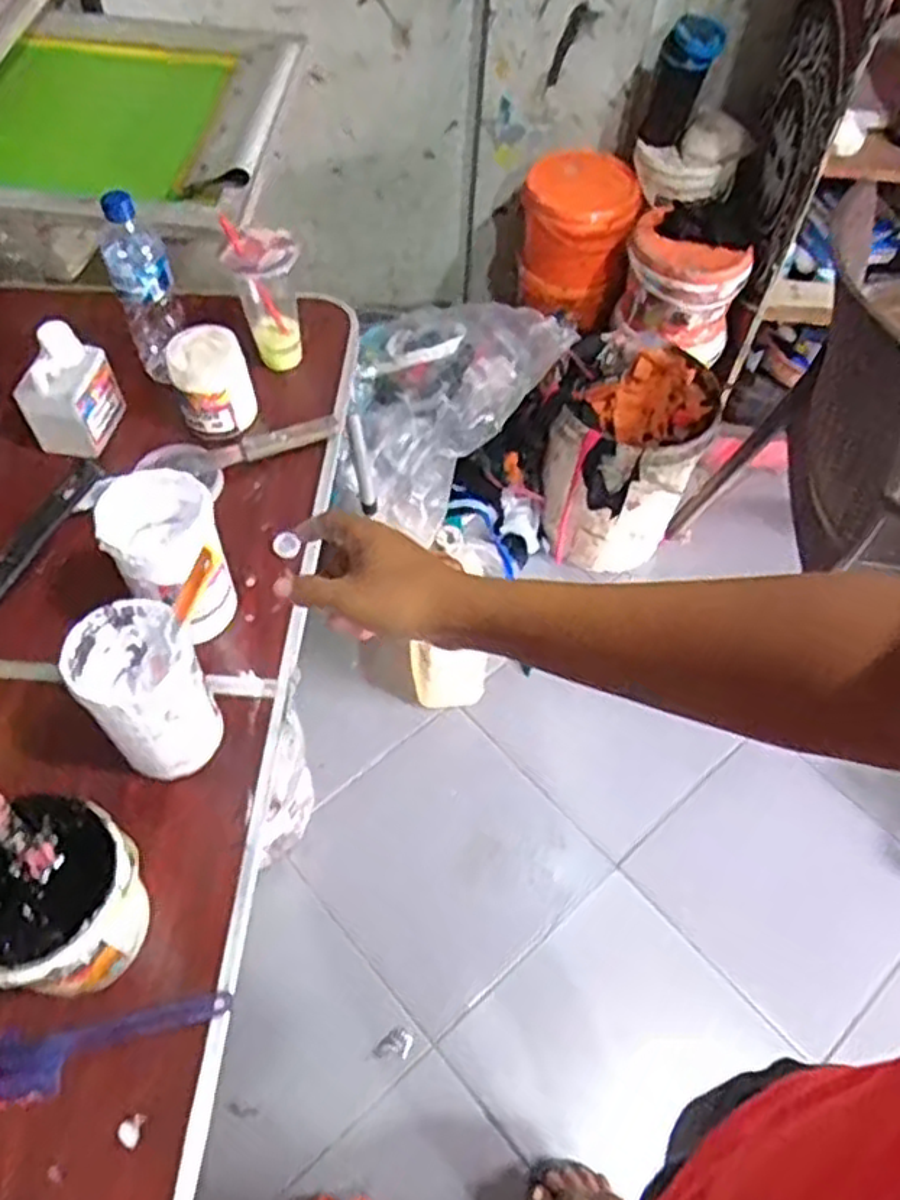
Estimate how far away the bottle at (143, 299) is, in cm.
100.2
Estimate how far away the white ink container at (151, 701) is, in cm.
74.6
